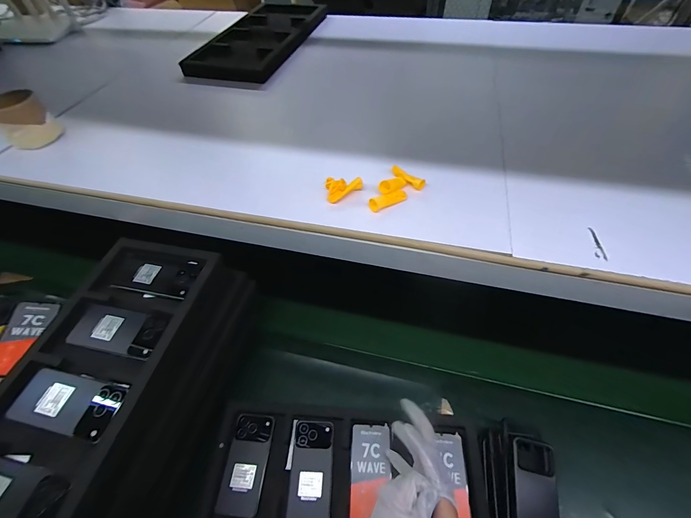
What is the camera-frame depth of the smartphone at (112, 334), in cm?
52.8
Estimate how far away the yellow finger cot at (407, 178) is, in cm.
50.3
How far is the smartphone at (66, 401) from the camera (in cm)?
45.7
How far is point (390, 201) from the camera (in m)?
0.464
